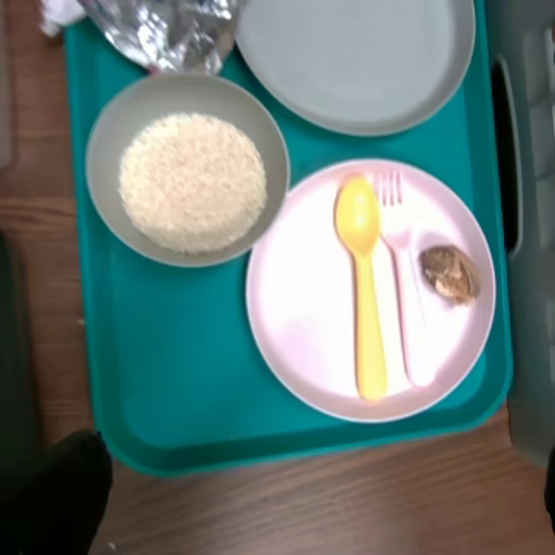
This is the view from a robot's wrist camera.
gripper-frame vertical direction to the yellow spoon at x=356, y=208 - down
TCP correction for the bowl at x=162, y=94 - 4.2 in to the left and 1.5 in up
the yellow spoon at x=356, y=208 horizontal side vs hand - right
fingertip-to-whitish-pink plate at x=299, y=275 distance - 10.5 in
